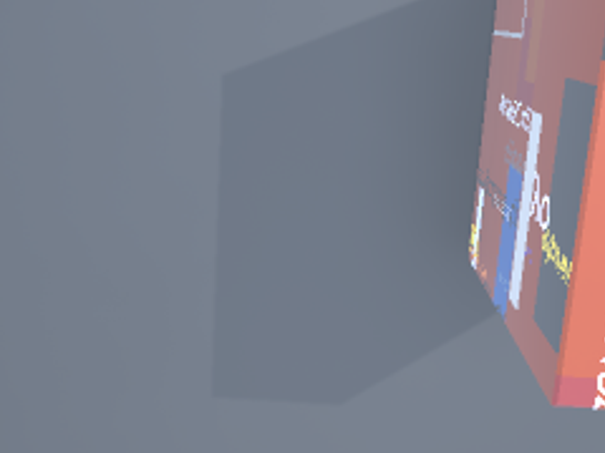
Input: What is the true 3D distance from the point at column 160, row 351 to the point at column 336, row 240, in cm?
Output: 7 cm.
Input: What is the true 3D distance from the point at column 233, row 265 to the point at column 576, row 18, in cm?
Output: 13 cm.
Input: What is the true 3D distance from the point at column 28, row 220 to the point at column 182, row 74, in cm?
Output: 6 cm.
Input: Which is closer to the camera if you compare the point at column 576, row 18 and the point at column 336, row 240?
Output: The point at column 576, row 18.
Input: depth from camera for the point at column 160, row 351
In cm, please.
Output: 25 cm.
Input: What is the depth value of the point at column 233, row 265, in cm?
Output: 24 cm.
